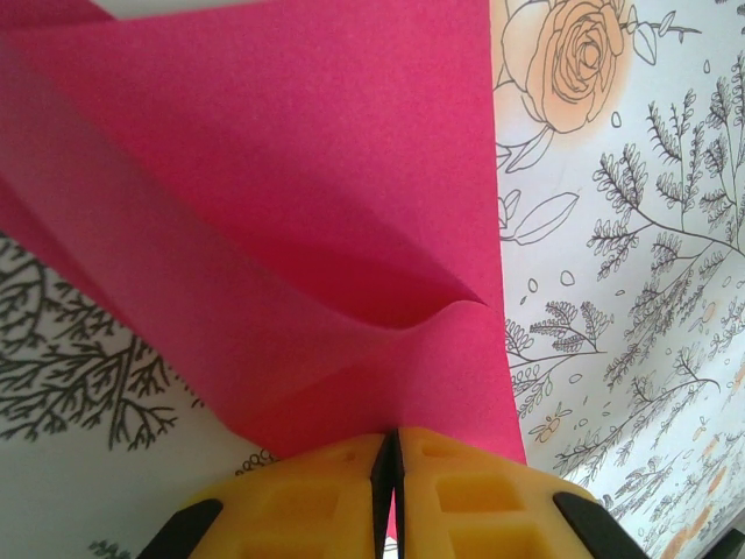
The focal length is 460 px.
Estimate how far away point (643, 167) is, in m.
0.11
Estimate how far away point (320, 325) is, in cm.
7.2
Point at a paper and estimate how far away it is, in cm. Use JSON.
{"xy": [270, 171], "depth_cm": 6.1}
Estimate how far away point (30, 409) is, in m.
0.05
